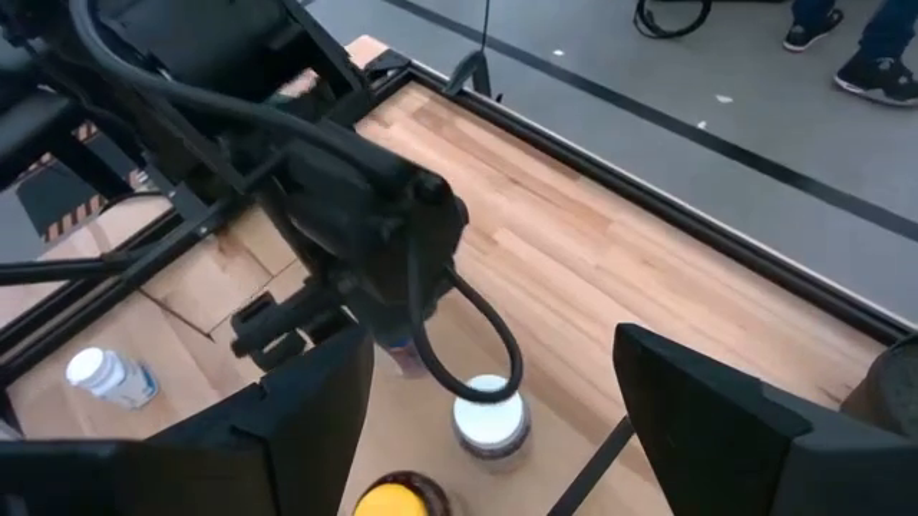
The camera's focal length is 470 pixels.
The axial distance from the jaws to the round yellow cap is 0.13 m.
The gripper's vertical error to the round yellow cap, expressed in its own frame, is 0.19 m down.
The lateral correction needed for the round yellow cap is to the left.
